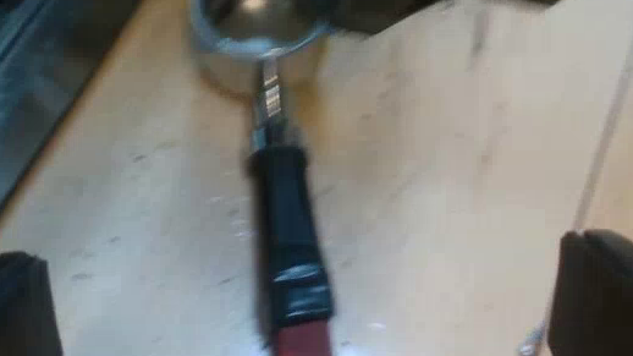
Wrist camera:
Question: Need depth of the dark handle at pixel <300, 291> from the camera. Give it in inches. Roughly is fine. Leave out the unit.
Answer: 11

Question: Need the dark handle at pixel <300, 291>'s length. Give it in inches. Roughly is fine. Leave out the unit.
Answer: 3

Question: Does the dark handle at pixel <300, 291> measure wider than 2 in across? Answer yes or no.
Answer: no

